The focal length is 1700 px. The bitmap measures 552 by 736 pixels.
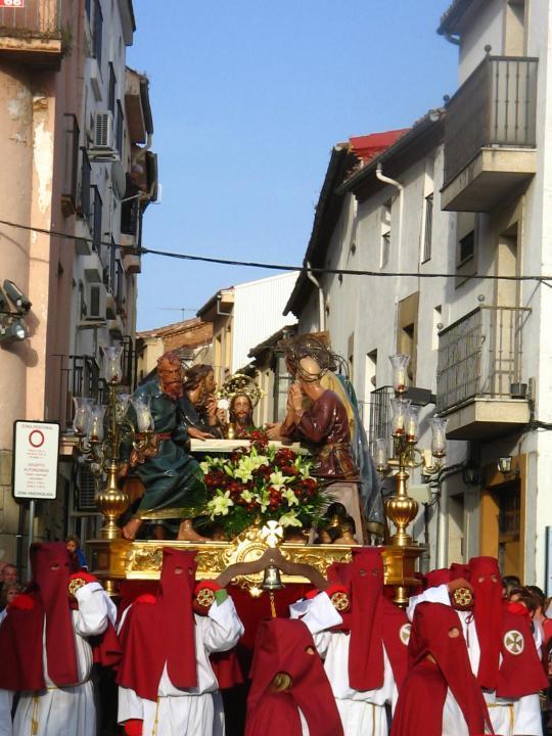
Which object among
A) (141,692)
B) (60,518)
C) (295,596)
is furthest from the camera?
(60,518)

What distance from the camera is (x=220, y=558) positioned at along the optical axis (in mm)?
12602

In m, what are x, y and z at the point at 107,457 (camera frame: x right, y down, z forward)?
(-1.32, 0.70, 13.33)

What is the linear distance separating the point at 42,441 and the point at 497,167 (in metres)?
7.35

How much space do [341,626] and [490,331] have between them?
10460mm

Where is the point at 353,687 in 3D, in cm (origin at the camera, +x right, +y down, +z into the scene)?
(48, 200, 1066)

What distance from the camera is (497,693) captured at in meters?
10.6

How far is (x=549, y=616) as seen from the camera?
14727 mm

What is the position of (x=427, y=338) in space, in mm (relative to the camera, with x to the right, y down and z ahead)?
(2265, -435, 25422)

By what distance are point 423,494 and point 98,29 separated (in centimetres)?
1054

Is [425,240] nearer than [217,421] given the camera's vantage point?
No

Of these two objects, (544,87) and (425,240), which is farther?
(425,240)

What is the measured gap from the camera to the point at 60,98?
2217 centimetres

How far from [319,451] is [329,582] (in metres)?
1.74

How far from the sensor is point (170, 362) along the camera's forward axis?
1386 cm

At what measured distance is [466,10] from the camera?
78.8 feet

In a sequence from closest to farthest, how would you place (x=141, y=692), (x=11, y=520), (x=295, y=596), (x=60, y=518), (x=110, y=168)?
(x=141, y=692)
(x=295, y=596)
(x=11, y=520)
(x=60, y=518)
(x=110, y=168)

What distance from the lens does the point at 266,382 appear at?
144ft

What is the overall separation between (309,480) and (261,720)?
14.1 ft

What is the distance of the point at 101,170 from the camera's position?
31.4 metres

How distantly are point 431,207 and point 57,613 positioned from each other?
16.2 meters

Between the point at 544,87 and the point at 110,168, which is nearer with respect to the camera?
the point at 544,87

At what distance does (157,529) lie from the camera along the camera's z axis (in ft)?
43.1
